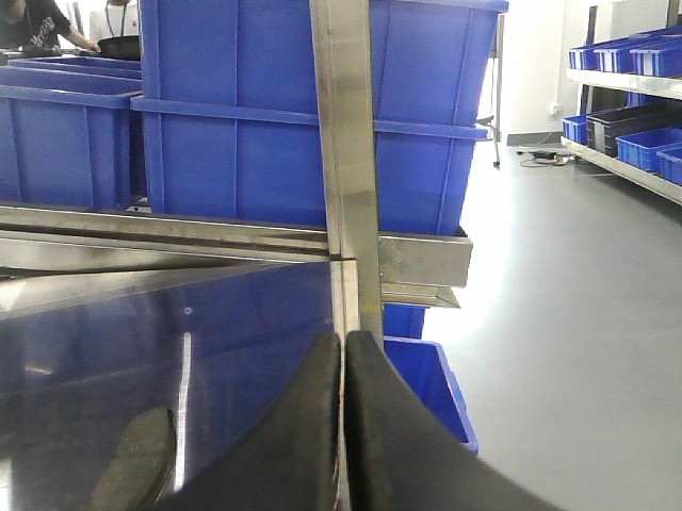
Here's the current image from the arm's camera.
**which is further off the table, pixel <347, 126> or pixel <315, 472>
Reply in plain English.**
Pixel <315, 472> is higher.

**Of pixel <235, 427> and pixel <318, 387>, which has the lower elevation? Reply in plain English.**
It's pixel <235, 427>.

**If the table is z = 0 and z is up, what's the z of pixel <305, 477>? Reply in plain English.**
Its height is 19.2 centimeters.

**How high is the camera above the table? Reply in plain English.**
It's 24.2 centimeters up.

